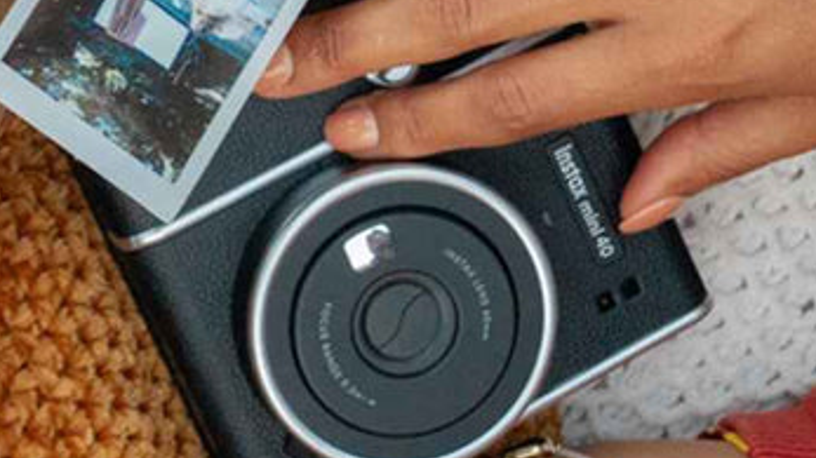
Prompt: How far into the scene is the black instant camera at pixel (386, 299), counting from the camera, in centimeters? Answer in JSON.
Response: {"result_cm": 82.1}

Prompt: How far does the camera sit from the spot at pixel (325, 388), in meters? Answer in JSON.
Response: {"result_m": 0.819}

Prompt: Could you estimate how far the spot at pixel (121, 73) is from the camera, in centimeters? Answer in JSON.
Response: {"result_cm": 79.9}

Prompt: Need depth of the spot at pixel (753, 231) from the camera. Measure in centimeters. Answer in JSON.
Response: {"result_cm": 90.9}

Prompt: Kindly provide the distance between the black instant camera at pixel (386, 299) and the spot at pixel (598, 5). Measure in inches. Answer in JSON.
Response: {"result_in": 3.2}

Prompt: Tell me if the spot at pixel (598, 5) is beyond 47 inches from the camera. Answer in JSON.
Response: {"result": false}

